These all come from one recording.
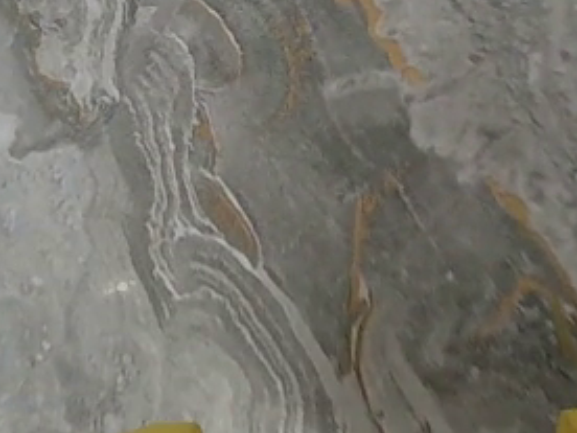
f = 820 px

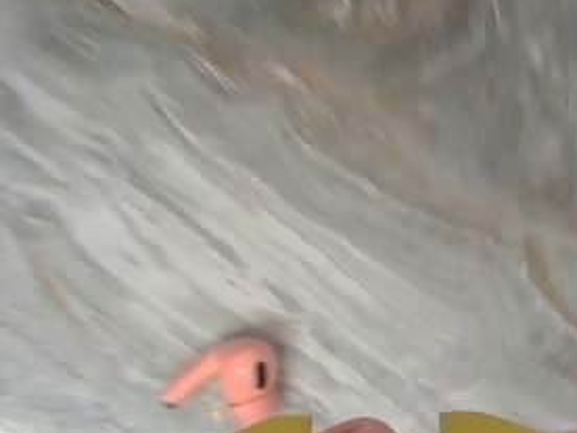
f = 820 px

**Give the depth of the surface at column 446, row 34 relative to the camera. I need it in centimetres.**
about 20.9 centimetres

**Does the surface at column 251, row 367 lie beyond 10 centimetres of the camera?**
yes

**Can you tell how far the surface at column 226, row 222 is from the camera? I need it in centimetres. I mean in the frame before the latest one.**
about 12.8 centimetres

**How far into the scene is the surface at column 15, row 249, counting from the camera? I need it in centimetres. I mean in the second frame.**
about 23.7 centimetres

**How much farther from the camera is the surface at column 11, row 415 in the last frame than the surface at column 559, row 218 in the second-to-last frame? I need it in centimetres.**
12.8 centimetres

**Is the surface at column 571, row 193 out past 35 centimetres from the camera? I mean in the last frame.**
no

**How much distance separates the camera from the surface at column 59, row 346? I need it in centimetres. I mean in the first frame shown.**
about 14.2 centimetres

